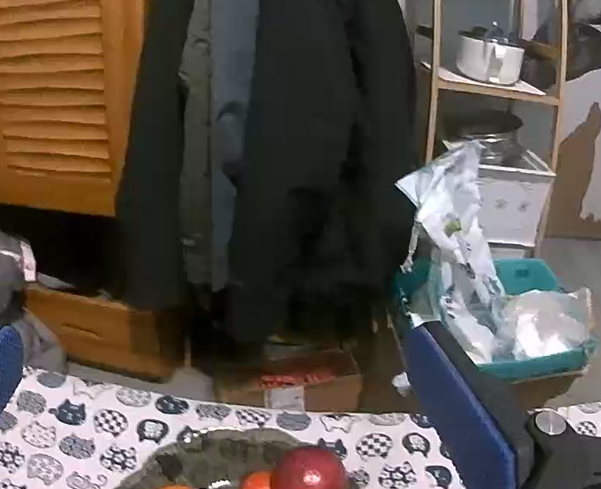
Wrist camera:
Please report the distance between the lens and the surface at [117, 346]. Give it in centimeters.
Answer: The surface at [117, 346] sits about 94.2 centimeters away.
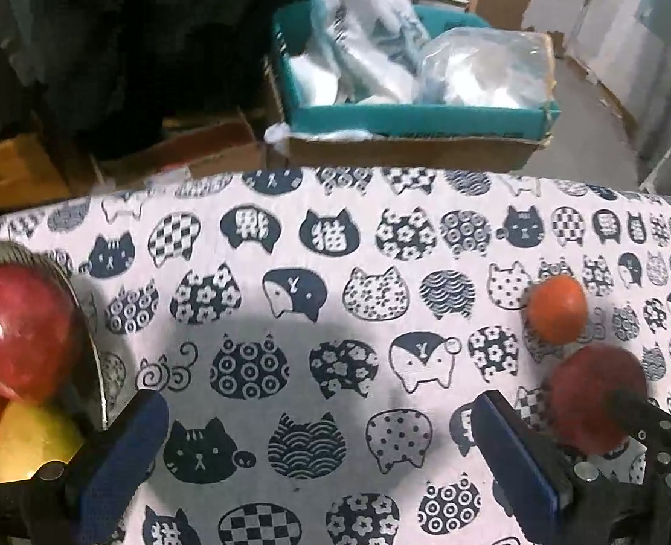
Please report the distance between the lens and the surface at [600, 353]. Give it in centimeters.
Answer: The surface at [600, 353] sits about 17.7 centimeters away.
